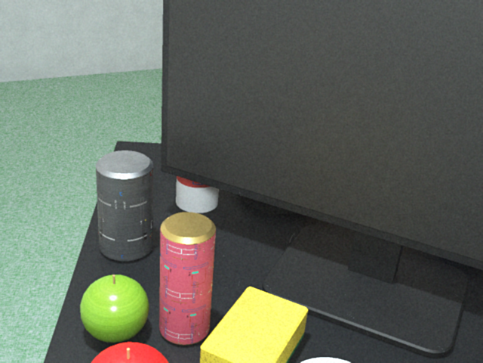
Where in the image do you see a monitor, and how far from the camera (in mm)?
[341,146], 693 mm

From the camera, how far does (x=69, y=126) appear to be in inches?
107.00

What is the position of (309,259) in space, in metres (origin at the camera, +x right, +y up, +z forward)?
(0.084, -0.097, 0.782)

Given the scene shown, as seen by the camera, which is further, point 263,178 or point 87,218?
point 87,218

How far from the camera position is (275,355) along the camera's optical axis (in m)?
0.595

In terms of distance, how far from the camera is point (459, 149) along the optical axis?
636 mm

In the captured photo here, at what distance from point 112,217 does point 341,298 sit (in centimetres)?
28.0

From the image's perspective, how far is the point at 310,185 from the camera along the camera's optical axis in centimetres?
73.1

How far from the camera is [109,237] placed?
749mm

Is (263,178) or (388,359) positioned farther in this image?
(263,178)

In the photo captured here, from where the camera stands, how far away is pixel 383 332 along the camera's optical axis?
2.221 ft

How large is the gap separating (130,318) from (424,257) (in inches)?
15.38

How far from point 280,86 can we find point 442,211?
0.722 ft

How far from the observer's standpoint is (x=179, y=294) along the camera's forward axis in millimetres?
615

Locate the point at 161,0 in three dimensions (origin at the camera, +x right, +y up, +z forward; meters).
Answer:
(-0.415, 0.934, 3.259)

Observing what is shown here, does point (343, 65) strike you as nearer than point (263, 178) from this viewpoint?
Yes

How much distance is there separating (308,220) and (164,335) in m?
0.305

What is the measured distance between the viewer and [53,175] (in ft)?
7.684
